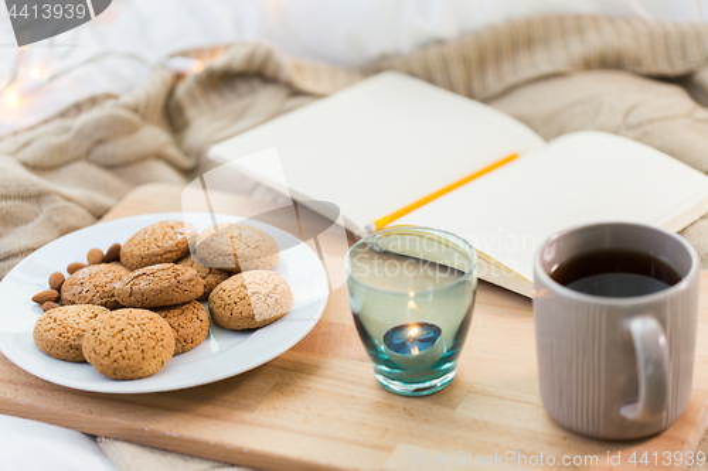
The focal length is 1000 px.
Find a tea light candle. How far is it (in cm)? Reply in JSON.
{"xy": [414, 344], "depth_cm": 57.8}
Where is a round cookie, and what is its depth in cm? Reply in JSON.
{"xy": [128, 344], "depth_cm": 58.2}
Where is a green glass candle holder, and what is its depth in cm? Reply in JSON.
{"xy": [412, 304], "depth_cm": 56.6}
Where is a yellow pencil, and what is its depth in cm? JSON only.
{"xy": [435, 195], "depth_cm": 78.6}
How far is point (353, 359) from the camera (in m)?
0.634
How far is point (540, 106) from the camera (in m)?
0.971
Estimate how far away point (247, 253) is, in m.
0.681
